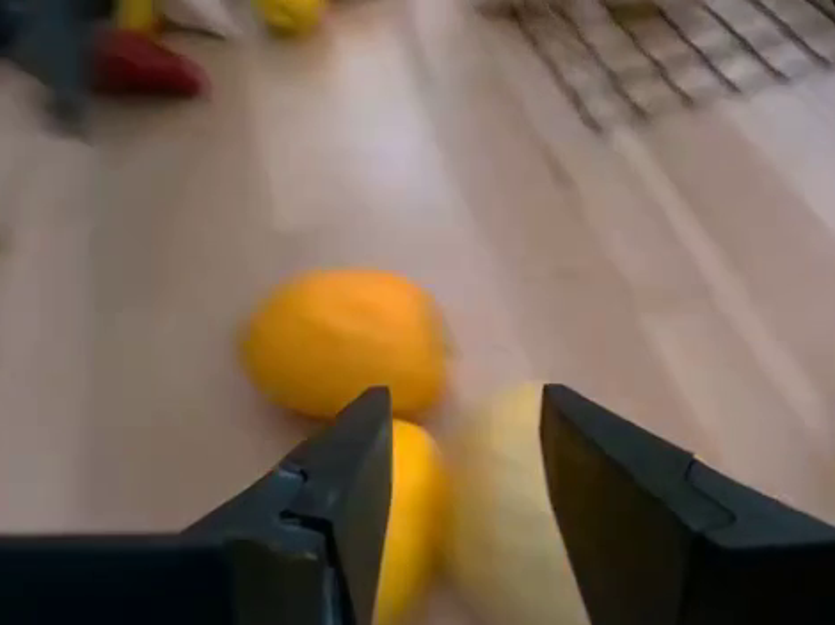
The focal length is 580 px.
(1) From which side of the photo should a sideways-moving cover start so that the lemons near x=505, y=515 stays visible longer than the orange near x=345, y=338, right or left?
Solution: Left
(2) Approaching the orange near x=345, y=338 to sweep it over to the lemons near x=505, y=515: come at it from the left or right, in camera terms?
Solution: Left
